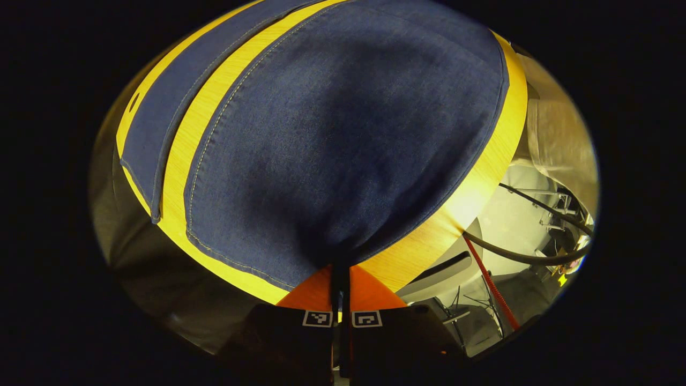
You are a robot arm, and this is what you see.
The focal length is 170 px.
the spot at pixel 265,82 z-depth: 0.09 m
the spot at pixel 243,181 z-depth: 0.12 m
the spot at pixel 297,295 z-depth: 0.09 m
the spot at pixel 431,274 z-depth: 0.27 m
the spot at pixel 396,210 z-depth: 0.12 m
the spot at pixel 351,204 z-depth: 0.12 m
